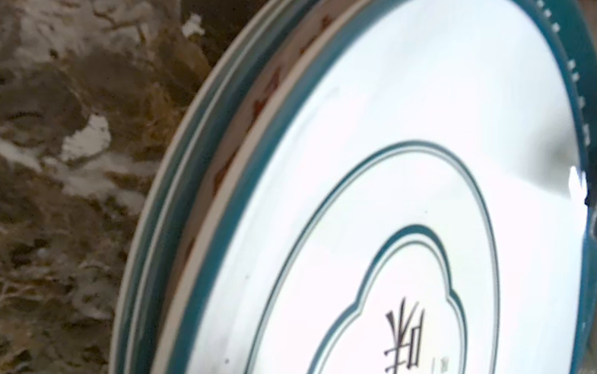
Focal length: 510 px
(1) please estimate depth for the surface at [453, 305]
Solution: 174 millimetres
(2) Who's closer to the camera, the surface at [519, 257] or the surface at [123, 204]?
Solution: the surface at [123, 204]
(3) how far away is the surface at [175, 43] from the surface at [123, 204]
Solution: 37 millimetres
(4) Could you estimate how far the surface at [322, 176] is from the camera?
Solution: 115 millimetres
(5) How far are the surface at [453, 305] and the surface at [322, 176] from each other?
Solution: 82 millimetres
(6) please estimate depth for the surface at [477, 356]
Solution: 190 millimetres
